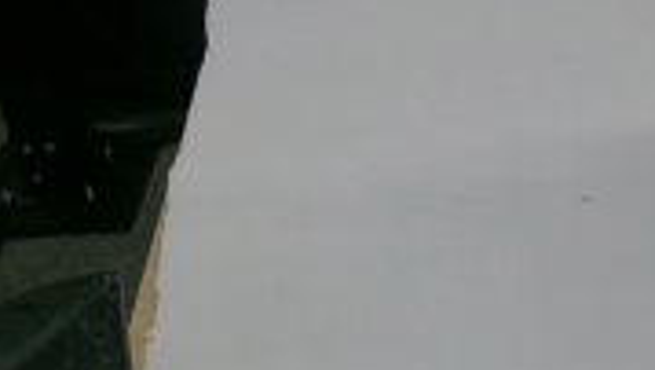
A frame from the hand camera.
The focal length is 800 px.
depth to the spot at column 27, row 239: 60.3 inches
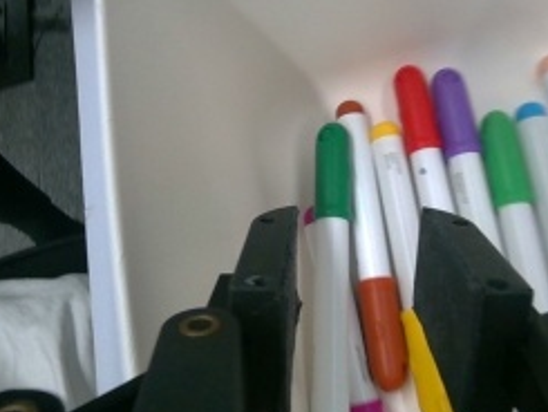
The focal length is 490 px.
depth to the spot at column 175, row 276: 3.8 inches
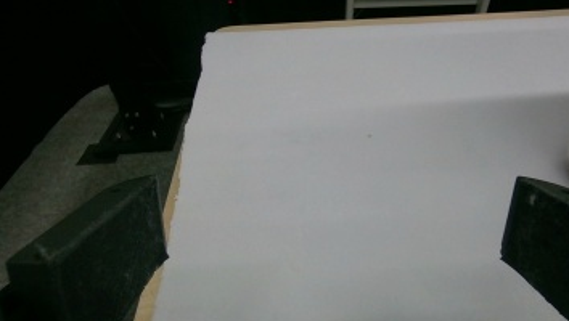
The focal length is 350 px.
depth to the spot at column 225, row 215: 7.6 inches
